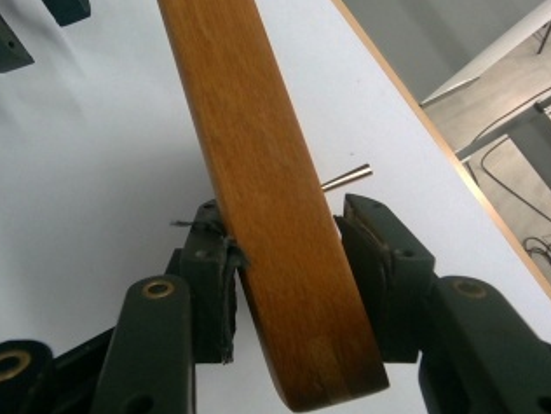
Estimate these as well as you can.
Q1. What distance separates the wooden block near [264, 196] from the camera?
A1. about 8.5 centimetres

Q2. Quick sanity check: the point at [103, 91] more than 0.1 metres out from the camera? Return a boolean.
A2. true

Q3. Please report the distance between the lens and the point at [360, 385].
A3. about 7.9 centimetres

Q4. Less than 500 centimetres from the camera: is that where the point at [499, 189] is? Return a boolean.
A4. true

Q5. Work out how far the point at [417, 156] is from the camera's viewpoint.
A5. about 37.6 centimetres

